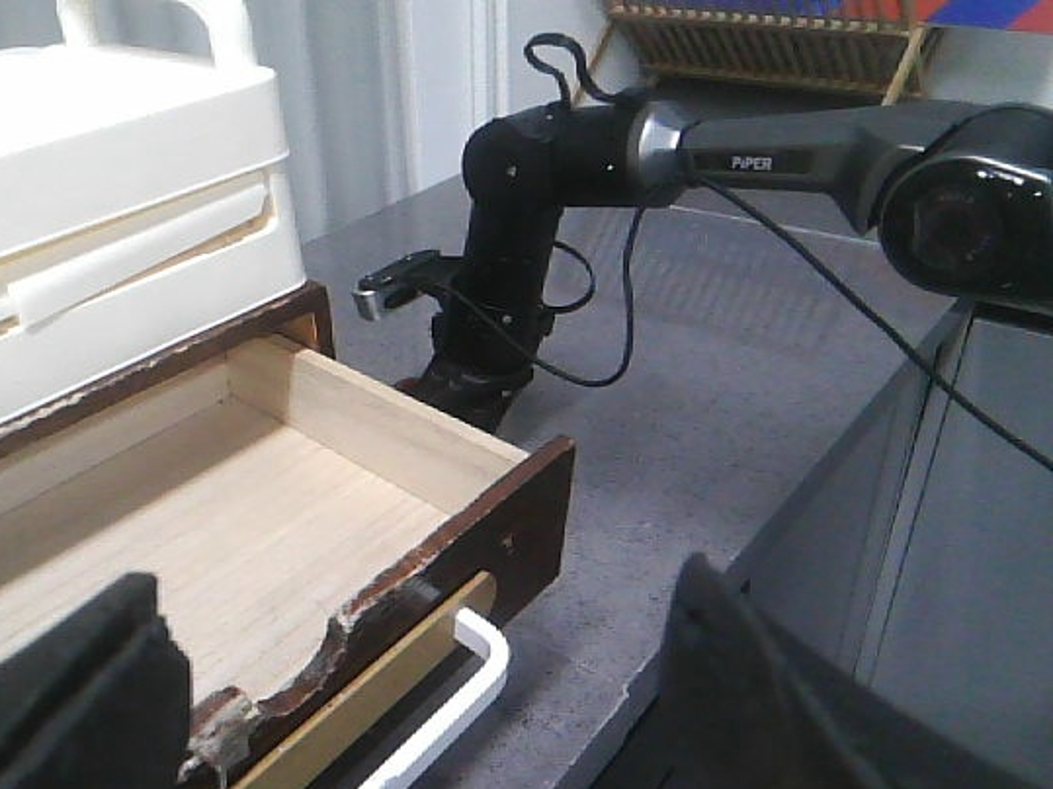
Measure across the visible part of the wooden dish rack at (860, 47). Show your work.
Physical size ~ 42.4 cm
Edge pixels: (637, 51), (930, 51)
Size in the image = 930 - 637 = 293 px
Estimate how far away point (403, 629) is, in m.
0.351
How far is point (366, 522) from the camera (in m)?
0.467
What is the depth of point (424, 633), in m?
0.356
